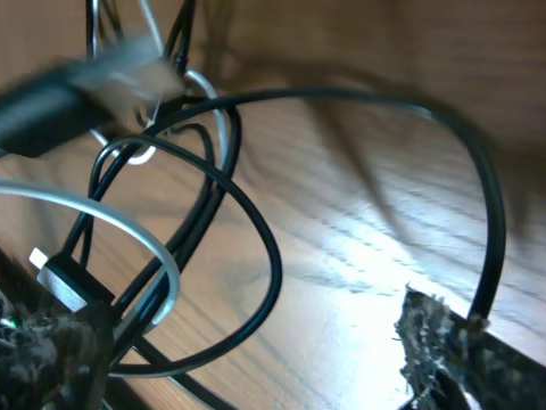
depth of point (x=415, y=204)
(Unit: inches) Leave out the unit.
5.2
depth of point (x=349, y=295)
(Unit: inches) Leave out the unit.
6.2
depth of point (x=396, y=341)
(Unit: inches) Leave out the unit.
5.9
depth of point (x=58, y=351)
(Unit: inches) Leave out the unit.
2.9
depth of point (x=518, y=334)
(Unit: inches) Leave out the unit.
4.9
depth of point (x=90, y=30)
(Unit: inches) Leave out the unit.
8.6
